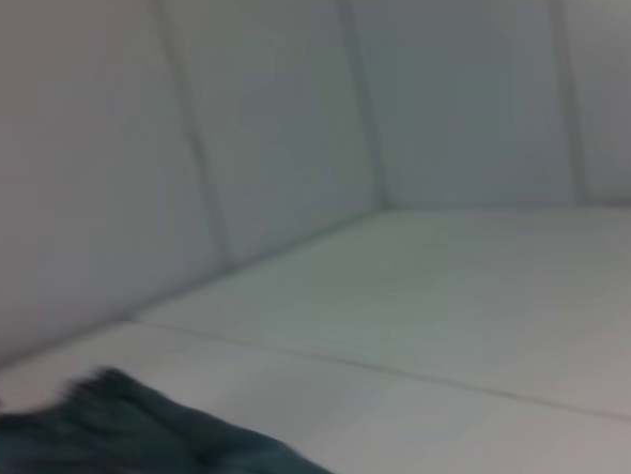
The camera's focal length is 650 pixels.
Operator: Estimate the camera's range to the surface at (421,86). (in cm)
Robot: 102.0 centimeters.
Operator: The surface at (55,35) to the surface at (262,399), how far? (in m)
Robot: 0.535 meters.
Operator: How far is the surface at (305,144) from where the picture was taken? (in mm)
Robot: 1055 millimeters.
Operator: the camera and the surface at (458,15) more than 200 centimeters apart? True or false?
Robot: False.
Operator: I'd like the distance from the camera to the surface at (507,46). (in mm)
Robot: 917 millimeters.
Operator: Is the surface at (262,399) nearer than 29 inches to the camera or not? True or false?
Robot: True.
